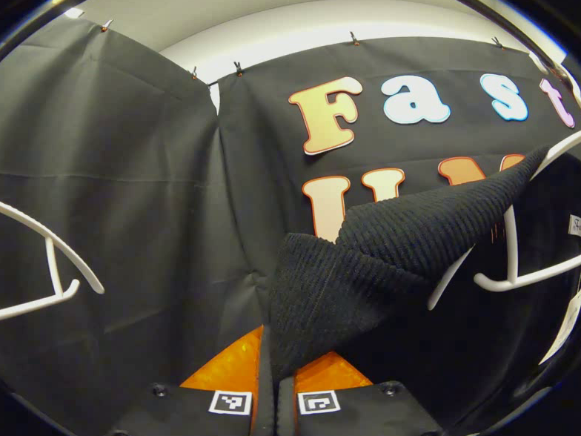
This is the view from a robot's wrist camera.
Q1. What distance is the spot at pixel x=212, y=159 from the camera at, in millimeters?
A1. 797

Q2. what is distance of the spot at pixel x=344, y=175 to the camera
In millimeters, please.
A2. 698

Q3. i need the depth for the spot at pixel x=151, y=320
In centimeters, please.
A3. 45.7

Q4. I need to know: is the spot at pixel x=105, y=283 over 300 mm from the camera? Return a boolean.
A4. True

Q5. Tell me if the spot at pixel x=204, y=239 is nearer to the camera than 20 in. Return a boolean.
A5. False

